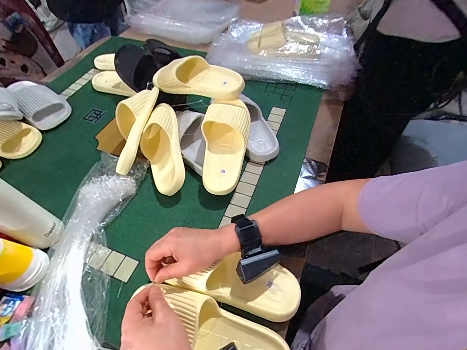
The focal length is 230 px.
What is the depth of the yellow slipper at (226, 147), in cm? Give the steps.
Edge pixels: (225, 100), (225, 195)
True span across the line of sight: about 21.4 cm
Span in pixels = 195 - 100 = 95 px
Depth = focal length * true span / span in pixels = 230 * 21.4 / 95 = 51.8 cm
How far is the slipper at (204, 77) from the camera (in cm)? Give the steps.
Edge pixels: (154, 74), (245, 85)
True span across the line of sight: about 23.3 cm
Span in pixels = sqrt((245 - 154)^2 + (85 - 74)^2) = 92 px
Depth = focal length * true span / span in pixels = 230 * 23.3 / 92 = 58.2 cm
